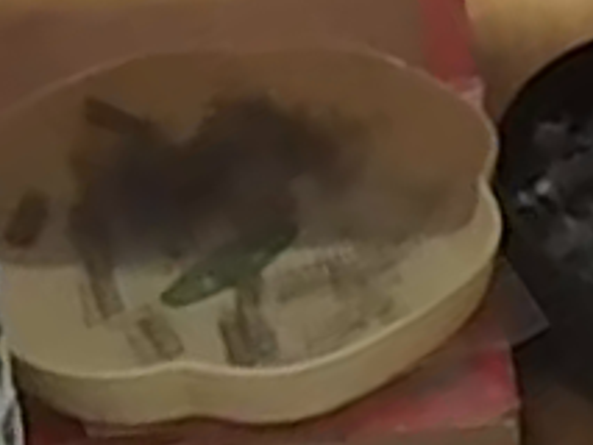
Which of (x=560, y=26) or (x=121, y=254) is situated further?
(x=560, y=26)

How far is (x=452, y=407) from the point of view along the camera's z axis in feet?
1.775

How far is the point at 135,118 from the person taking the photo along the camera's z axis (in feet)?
2.149

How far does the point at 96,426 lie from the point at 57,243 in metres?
0.119

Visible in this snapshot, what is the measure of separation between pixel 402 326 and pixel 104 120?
16.9 cm

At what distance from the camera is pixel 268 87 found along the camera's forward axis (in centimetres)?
66.1

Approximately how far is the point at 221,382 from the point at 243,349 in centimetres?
3.6

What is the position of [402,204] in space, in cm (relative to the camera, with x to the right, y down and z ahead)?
(4.0, -0.7, 61.9)

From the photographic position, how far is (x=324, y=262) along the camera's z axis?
597mm

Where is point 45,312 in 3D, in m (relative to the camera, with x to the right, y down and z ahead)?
(-0.089, 0.032, 0.586)

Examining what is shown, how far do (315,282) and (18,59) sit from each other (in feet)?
0.802

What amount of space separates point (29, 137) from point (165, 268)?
9.1 cm

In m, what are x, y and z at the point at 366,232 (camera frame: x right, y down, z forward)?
(0.026, 0.004, 0.616)

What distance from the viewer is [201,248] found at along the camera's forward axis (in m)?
0.609

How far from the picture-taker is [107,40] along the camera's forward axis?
0.773m

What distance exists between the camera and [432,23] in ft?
2.474

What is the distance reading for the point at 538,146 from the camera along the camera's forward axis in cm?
65.1

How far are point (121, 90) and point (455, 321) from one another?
0.184 m

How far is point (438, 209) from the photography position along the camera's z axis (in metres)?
0.613
